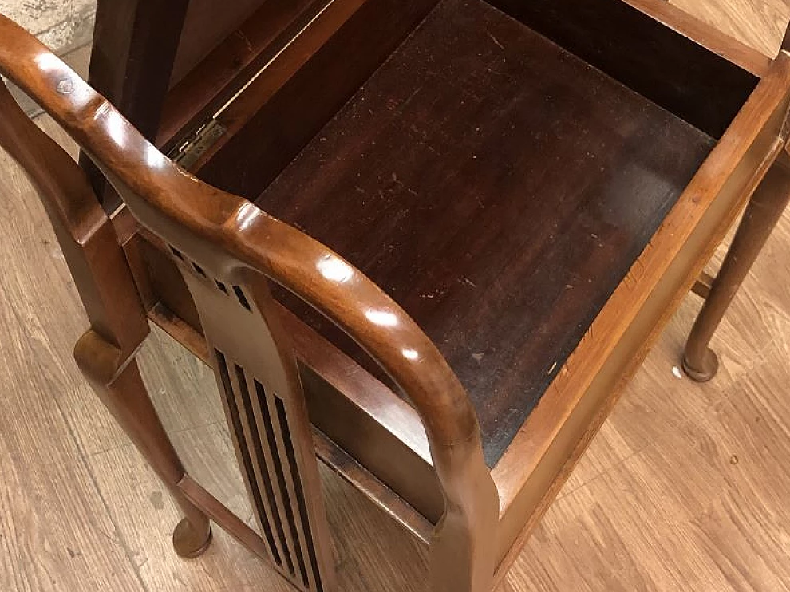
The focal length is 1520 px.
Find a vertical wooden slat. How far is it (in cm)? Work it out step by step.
Position in the image: (281, 482)
Endpoints: (256, 380), (308, 588)
Apparent span = sqrt((308 - 256)**2 + (588 - 380)**2) = 214 px
True span ~ 14.6 cm
Depth = focal length * true span / apparent span = 1520 * 14.6 / 214 = 103.7 cm
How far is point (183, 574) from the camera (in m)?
1.393
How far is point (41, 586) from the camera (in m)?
1.381
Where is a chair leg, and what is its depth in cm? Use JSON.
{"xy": [747, 247], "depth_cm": 130.5}
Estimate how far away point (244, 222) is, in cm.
75.9
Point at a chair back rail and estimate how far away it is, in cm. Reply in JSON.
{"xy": [236, 313], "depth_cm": 85.6}
